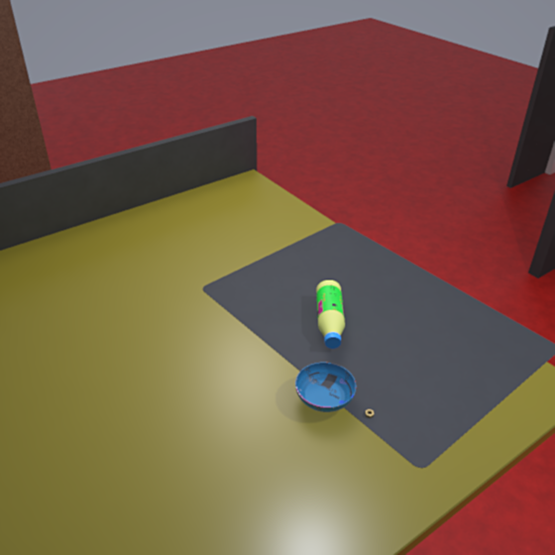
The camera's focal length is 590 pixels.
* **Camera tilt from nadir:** 53°
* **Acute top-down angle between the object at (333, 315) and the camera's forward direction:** 1°
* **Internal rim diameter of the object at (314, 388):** 10.0 cm
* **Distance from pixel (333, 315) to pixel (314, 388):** 15.4 cm
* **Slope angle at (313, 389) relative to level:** 1°
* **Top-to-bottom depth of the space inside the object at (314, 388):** 2.7 cm
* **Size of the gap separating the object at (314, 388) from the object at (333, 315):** 6.1 cm
